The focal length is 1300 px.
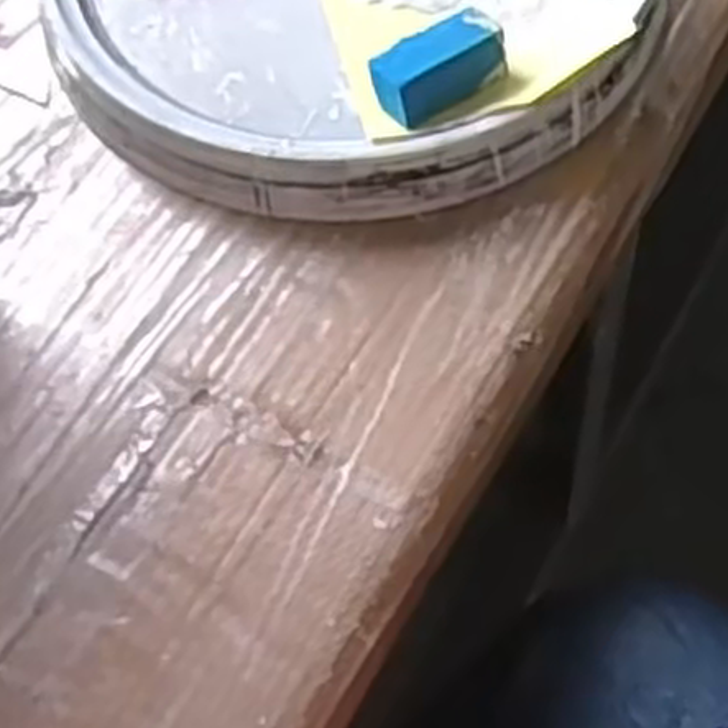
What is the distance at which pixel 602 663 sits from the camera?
55.3 centimetres

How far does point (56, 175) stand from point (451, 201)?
0.18 meters

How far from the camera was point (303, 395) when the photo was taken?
20.63 inches

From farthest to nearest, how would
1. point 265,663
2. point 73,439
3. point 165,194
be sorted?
point 165,194, point 73,439, point 265,663

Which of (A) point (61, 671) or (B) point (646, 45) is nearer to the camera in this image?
(A) point (61, 671)

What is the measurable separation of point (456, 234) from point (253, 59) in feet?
0.41

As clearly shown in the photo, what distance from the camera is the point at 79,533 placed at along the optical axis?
504 millimetres

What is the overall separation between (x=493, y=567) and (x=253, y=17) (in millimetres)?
584

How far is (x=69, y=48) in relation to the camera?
0.58 metres

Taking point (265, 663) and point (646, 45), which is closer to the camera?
point (265, 663)

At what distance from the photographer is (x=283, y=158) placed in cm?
54.1

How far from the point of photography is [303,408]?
52.1 cm

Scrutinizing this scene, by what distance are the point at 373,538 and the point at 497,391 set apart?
0.08 m

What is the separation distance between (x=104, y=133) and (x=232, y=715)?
10.53 inches

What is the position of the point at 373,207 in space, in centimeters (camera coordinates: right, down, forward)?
(0.4, -6.7, 55.1)

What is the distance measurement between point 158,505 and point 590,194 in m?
0.23

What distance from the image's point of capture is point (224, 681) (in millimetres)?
473

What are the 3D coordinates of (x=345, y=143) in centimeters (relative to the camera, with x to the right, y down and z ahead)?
(-0.7, -9.3, 54.2)

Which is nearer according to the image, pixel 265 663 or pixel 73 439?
pixel 265 663

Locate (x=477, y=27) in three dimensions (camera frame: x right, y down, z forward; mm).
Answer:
(49, -145, 548)

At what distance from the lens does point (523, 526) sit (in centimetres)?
105.3

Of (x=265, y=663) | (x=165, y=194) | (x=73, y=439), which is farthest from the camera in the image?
(x=165, y=194)

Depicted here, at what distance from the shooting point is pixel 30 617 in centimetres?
49.2
